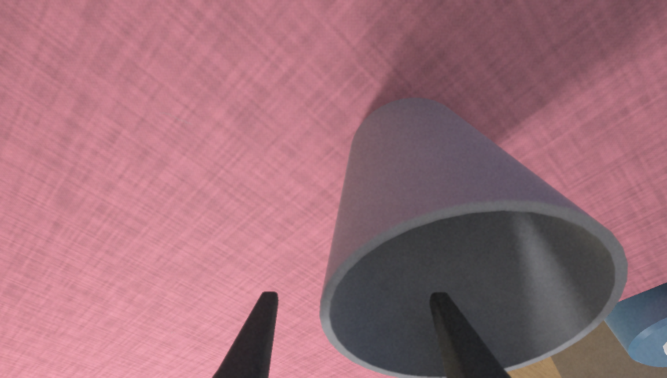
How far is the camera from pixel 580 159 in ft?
0.59

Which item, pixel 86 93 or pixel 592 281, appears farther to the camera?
pixel 86 93

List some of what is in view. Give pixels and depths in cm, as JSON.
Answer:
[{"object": "cup", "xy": [469, 257], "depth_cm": 15.2}]

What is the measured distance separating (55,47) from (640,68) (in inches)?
10.48

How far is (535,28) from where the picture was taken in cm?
14.2

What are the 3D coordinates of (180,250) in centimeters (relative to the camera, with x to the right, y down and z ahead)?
(-10.4, 4.1, 22.4)

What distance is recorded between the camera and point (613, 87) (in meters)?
0.16

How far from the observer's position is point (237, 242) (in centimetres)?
21.9

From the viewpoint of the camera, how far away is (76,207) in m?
0.20

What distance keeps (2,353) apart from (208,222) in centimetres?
28.1

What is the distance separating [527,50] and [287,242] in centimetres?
16.9

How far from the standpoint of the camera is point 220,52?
14.8cm

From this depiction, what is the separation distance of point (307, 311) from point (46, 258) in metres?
0.19

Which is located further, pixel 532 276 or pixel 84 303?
pixel 84 303

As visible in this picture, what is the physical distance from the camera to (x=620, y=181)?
0.19 meters

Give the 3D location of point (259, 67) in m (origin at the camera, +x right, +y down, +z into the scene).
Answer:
(-0.034, -0.056, 0.152)

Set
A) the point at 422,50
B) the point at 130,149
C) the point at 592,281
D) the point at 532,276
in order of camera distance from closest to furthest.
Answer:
the point at 592,281, the point at 532,276, the point at 422,50, the point at 130,149

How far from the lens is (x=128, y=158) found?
0.18 metres
